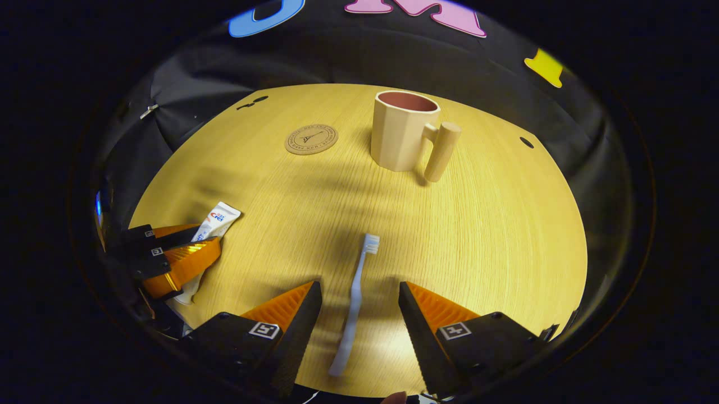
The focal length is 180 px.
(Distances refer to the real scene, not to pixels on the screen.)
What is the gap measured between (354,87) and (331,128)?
0.287 m

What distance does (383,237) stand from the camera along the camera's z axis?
18.1 centimetres

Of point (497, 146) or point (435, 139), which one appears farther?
point (497, 146)

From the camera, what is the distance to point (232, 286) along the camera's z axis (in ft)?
0.469

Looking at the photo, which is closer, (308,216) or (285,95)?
(308,216)

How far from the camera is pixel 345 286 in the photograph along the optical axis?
0.153m

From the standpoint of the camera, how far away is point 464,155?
0.256 meters

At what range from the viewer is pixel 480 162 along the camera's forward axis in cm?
24.9

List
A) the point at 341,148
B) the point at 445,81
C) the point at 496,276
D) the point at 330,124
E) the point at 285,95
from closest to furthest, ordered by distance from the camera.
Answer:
the point at 496,276
the point at 341,148
the point at 330,124
the point at 445,81
the point at 285,95

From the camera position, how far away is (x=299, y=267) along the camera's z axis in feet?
0.532

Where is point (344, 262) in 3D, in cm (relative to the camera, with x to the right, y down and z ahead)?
(-1.6, 6.1, 16.6)

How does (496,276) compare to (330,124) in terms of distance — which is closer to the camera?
(496,276)

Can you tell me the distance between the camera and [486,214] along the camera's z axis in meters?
0.194

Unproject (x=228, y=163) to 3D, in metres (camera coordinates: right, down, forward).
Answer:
(-0.235, -0.088, 0.249)

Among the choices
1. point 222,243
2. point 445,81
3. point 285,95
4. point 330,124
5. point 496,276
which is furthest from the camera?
point 285,95

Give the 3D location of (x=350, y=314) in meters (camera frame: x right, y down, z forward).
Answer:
(-0.009, 0.111, 0.136)

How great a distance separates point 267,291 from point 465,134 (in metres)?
0.434

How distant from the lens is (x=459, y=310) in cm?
8.5

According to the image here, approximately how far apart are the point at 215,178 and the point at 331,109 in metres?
0.281

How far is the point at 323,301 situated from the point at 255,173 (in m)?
0.218

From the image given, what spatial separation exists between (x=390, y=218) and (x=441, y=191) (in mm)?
82

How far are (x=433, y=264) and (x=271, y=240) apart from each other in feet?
0.571

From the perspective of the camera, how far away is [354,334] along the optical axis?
0.125 m
